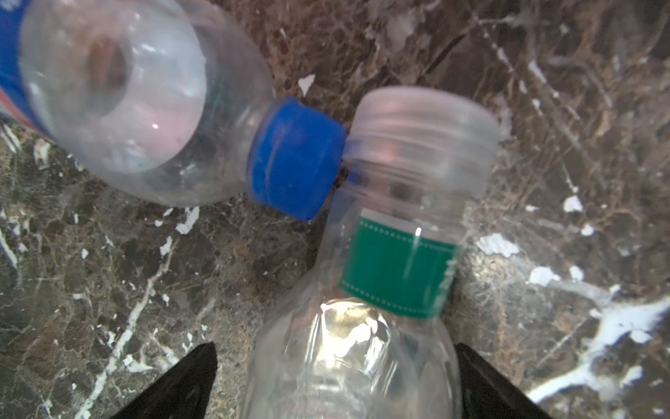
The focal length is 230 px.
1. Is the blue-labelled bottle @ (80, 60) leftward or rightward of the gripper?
left
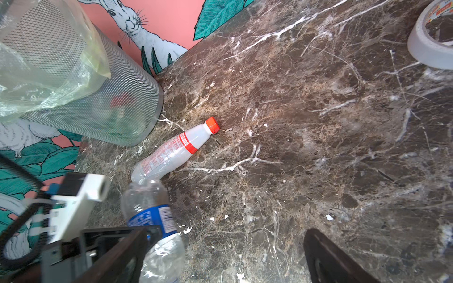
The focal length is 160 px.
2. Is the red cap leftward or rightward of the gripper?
left
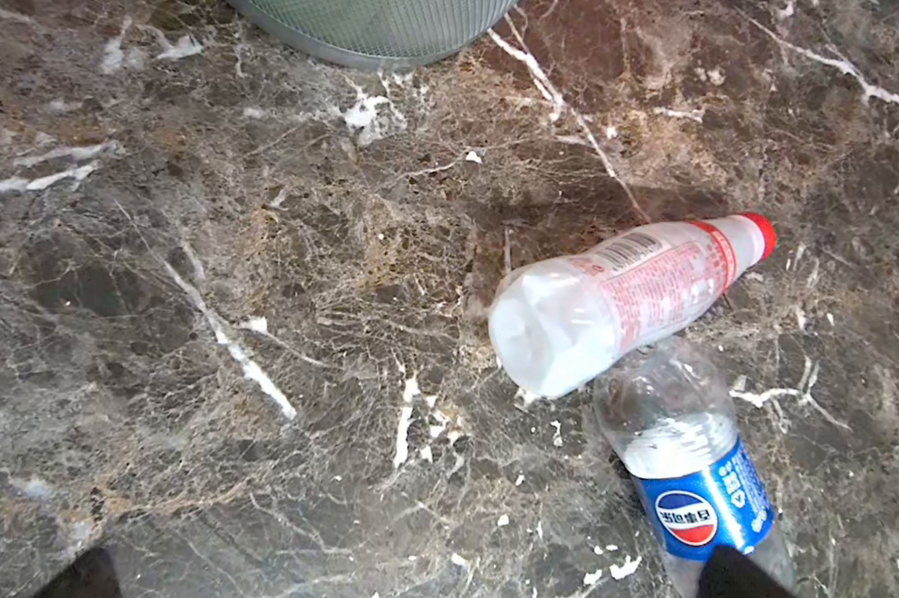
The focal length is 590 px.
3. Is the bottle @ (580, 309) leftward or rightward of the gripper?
right
